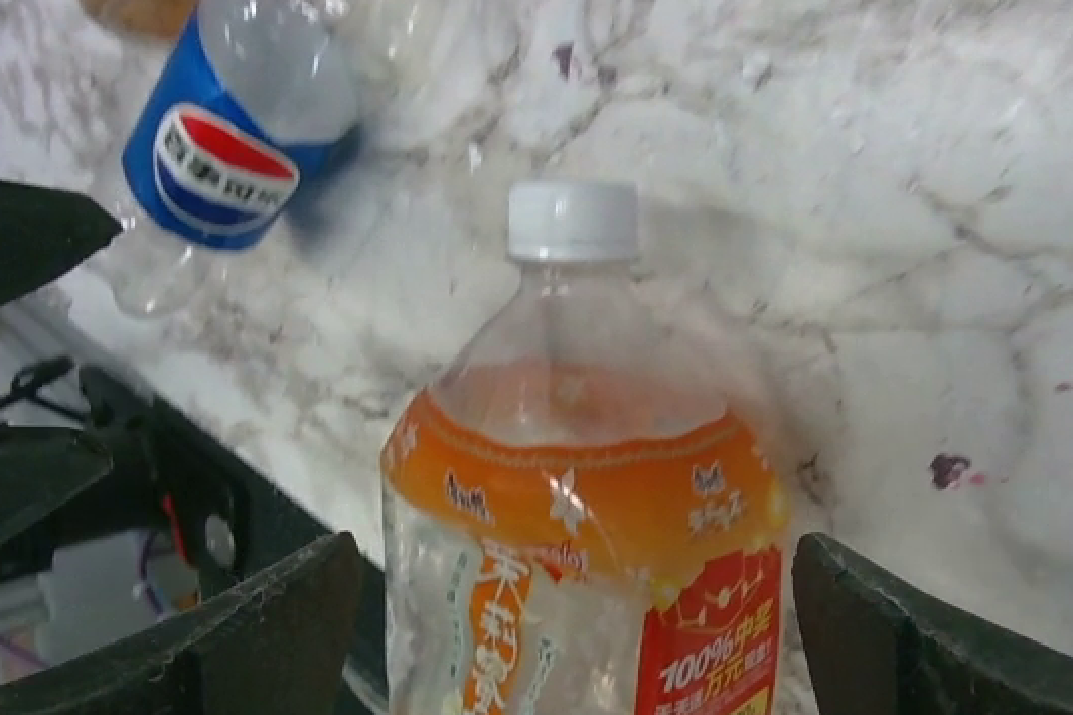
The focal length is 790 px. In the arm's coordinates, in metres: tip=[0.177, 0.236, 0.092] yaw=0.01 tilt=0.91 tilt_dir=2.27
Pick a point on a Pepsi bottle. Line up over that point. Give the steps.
Pepsi bottle: at (250, 105)
Where the gripper would land: (610, 537)
Offset right in the image ≈ -0.160 m
Offset up in the image ≈ 0.107 m
Image right, in the arm's axes = (cos(yaw), sin(yaw)) = (cos(0.01), sin(0.01)) = (1.000, 0.010)
Image up, in the arm's axes = (-sin(yaw), cos(yaw)) = (-0.010, 1.000)
Move = offset right * image right + offset up * image up = -0.160 * (1.000, 0.010) + 0.107 * (-0.010, 1.000) = (-0.161, 0.105) m
Target = tip + move = (0.177, 0.236) + (-0.161, 0.105) = (0.016, 0.341) m
Distance to move = sqrt((-0.161)^2 + 0.105^2) = 0.192 m
Lined up before the move (within 0.02 m)? 0.192 >= 0.02, so no
